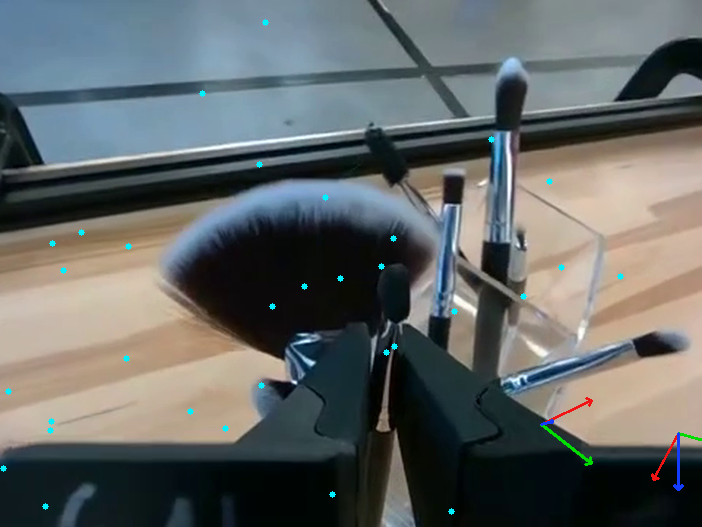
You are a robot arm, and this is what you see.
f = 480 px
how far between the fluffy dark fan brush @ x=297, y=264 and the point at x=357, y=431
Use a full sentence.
From the fluffy dark fan brush @ x=297, y=264 to the point at x=357, y=431 it is 6.2 centimetres.

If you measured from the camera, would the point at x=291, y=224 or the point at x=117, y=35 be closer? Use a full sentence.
Out of the point at x=291, y=224 and the point at x=117, y=35, closest to the camera is the point at x=291, y=224.

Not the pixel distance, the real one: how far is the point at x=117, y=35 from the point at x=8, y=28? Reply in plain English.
Straight-line distance, the point at x=117, y=35 to the point at x=8, y=28: 34.7 centimetres.

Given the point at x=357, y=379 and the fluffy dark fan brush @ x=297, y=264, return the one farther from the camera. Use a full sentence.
When the point at x=357, y=379 and the fluffy dark fan brush @ x=297, y=264 are compared by camera distance, the farther is the fluffy dark fan brush @ x=297, y=264.

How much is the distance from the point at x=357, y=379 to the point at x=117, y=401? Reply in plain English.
Straight-line distance, the point at x=357, y=379 to the point at x=117, y=401: 15.9 centimetres.

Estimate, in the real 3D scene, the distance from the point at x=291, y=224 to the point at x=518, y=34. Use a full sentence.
A string stretched from the point at x=291, y=224 to the point at x=518, y=34 would measure 257.3 centimetres.

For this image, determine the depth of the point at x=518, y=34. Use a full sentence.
The z-distance from the camera to the point at x=518, y=34 is 229.6 centimetres.

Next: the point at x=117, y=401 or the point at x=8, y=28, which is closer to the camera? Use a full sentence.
Measured from the camera, the closer of the point at x=117, y=401 and the point at x=8, y=28 is the point at x=117, y=401.

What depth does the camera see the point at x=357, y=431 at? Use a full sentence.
Measured from the camera, the point at x=357, y=431 is 6.1 centimetres away.

